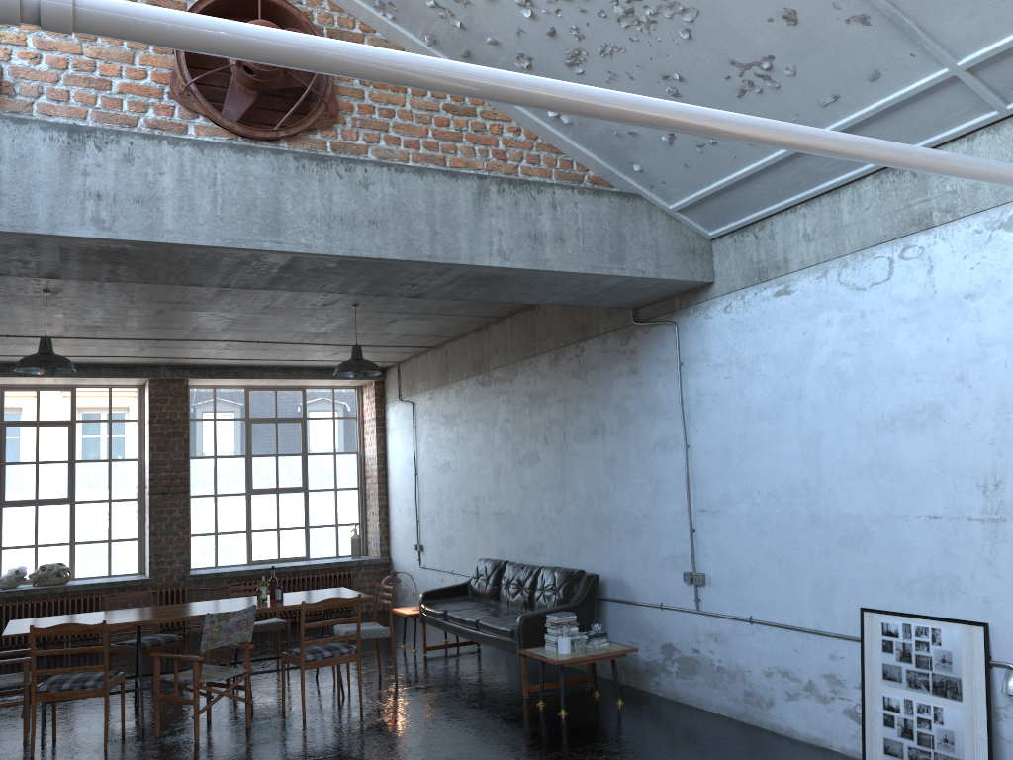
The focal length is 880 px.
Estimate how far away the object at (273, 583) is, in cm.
857.1
